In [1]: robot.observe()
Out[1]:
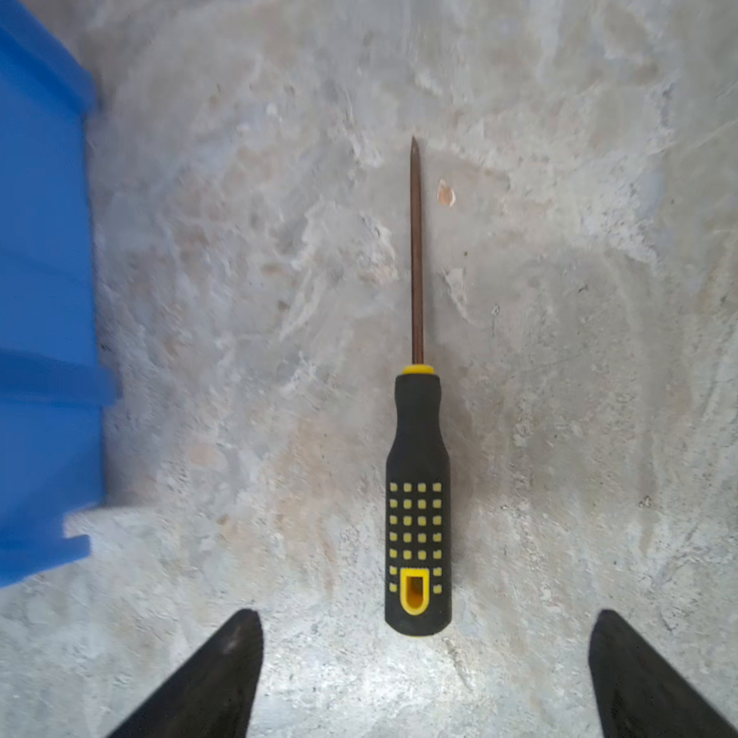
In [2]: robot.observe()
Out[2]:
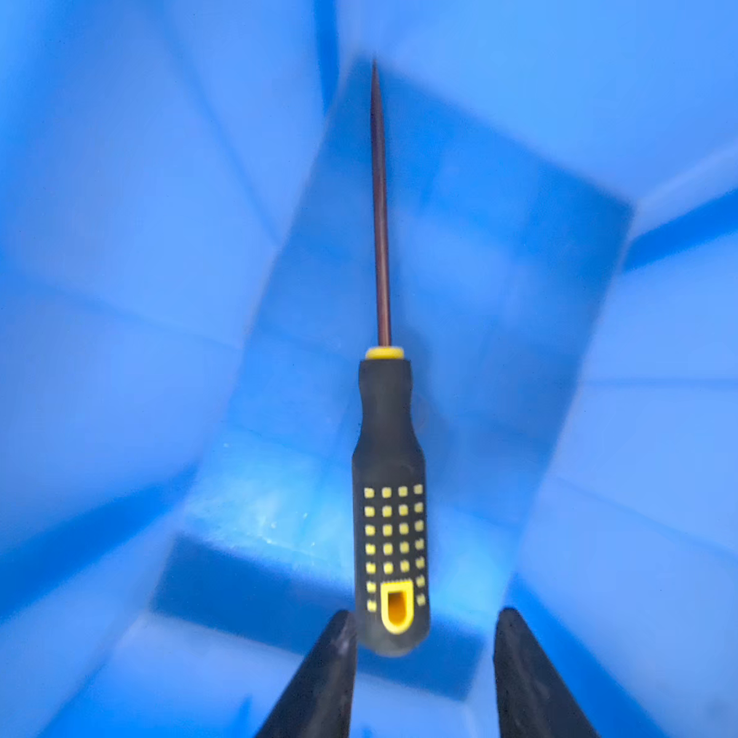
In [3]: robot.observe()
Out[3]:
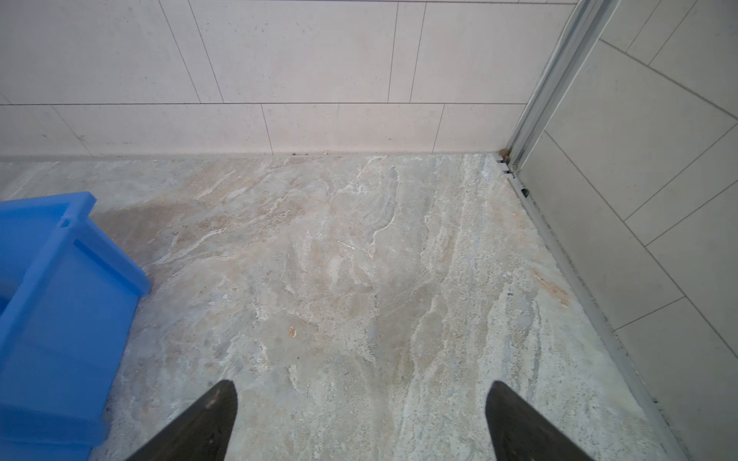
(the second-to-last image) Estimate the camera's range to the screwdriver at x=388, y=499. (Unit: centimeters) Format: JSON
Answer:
{"estimate_cm": 13.0}
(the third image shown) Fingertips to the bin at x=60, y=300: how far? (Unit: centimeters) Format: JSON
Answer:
{"estimate_cm": 26.5}
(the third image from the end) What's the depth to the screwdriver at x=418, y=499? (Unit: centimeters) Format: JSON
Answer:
{"estimate_cm": 15.2}
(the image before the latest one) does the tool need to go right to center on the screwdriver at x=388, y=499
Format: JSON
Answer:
{"estimate": false}
